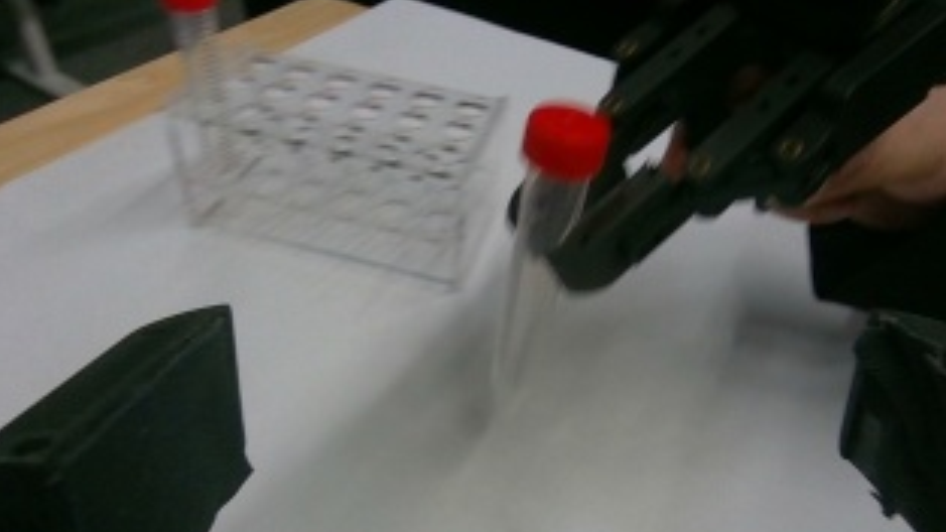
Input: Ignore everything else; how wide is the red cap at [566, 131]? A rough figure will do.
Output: 2 centimeters
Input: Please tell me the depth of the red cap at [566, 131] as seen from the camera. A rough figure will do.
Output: 16 centimeters
